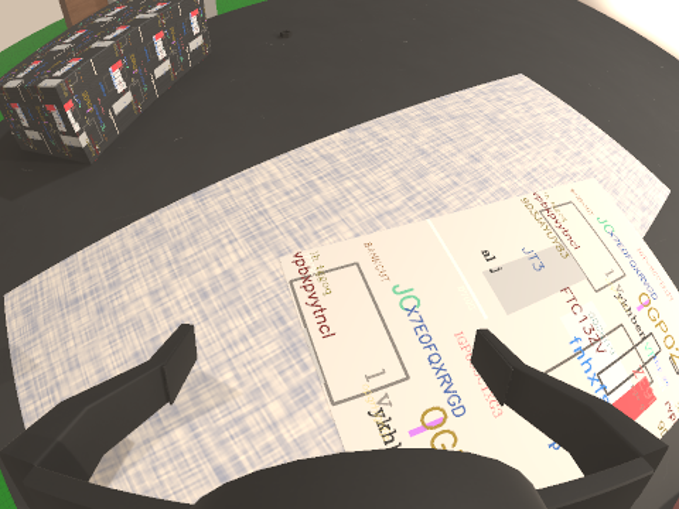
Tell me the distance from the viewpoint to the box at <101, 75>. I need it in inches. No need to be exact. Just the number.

10

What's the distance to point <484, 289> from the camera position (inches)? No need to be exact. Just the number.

9

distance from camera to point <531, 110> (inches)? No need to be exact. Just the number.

14

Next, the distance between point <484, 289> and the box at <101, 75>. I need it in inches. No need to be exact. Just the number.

13

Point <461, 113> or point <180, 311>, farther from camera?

point <461, 113>

